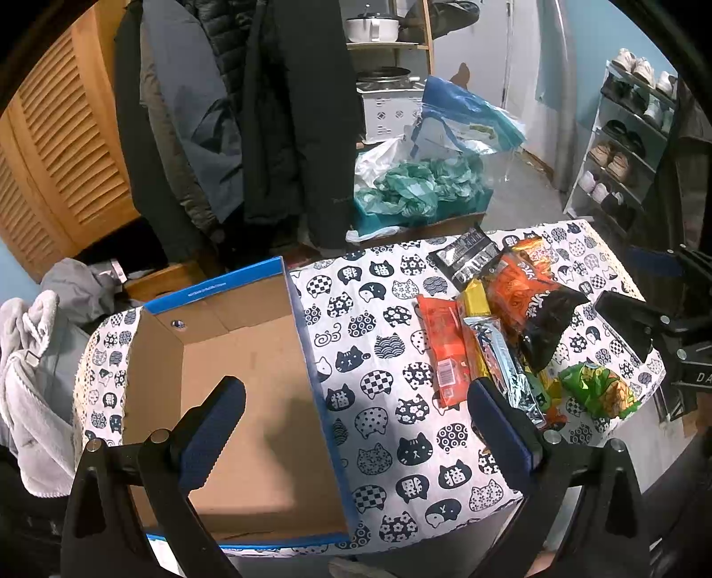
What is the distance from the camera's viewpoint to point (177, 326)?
35.7 cm

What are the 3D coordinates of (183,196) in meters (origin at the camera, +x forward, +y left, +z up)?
(0.473, 0.366, 0.221)

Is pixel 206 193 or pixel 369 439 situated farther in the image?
pixel 206 193

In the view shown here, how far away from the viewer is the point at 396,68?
63.9 cm

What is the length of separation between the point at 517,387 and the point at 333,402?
0.719 feet

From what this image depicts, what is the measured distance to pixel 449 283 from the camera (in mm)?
414

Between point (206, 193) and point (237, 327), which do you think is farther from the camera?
point (206, 193)

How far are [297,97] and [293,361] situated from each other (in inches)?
16.79

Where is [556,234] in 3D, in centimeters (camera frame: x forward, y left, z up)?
(44.2, -42.1, 13.6)

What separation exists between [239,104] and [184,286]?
1.928 ft

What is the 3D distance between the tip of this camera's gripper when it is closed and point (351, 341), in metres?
0.233

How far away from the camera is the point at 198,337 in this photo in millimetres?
383

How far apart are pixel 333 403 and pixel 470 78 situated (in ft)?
6.148

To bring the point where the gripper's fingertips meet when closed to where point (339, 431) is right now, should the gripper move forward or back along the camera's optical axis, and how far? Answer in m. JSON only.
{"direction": "forward", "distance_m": 0.173}

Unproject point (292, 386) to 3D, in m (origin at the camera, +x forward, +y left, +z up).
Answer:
(0.341, 0.082, -0.114)

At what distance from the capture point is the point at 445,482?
9.42 inches

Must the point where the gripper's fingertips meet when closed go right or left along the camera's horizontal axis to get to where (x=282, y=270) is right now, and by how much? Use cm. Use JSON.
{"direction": "left", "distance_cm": 8.3}

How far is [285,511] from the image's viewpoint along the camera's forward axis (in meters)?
0.243

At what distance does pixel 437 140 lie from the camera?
50.0cm

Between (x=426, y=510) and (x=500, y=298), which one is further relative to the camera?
(x=500, y=298)

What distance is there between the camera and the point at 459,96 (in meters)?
0.373

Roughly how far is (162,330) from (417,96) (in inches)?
31.88

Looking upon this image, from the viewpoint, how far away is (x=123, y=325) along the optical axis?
0.408m

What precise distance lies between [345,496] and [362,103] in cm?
80.3

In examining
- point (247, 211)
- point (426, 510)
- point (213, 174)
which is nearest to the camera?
point (426, 510)

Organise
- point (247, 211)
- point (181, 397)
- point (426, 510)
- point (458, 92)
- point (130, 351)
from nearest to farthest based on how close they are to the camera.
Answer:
point (426, 510)
point (130, 351)
point (181, 397)
point (458, 92)
point (247, 211)

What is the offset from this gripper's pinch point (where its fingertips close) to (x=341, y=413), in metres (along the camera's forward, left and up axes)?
(0.185, 0.016, -0.106)
